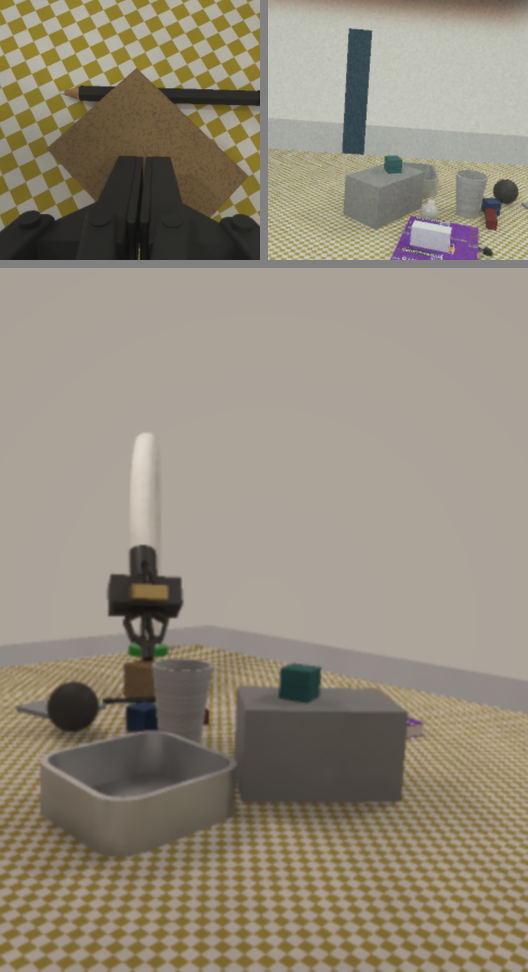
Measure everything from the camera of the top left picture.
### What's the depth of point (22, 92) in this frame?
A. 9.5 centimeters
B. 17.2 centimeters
B

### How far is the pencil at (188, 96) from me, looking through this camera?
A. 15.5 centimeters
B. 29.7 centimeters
A

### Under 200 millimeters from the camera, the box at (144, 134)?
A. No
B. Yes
B

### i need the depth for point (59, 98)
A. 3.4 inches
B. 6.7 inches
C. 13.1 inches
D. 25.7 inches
B

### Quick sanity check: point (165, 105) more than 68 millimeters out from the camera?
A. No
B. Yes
B

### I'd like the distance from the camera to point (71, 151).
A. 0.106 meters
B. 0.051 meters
A

